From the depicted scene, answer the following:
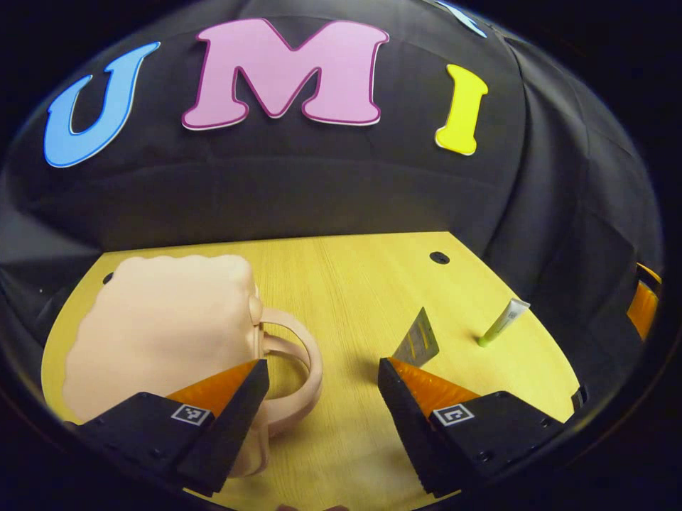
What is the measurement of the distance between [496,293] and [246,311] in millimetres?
529

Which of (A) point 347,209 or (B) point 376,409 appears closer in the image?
(B) point 376,409

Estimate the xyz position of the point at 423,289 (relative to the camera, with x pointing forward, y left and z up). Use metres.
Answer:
(0.437, -0.168, -0.077)

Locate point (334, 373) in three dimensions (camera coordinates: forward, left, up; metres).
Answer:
(0.265, 0.006, -0.178)

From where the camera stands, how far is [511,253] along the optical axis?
650mm

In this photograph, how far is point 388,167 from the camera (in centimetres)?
44.8

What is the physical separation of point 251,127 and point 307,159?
13.0cm

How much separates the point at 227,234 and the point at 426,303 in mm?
456

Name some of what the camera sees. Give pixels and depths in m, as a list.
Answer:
- wooden table [353,284]: 0.428 m
- grey flat tube [419,340]: 0.198 m
- pale pink suitcase [161,327]: 0.151 m
- green-and-white tube [502,323]: 0.276 m

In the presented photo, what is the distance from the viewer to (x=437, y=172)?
488 millimetres

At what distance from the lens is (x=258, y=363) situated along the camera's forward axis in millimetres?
130

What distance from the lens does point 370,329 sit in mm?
339

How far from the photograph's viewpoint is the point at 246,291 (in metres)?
0.229

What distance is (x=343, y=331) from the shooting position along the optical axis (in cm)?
33.0

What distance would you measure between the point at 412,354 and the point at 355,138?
0.413 m

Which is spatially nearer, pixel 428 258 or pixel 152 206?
pixel 152 206

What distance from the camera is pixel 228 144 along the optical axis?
32.5 cm

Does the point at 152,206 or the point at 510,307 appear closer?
the point at 510,307
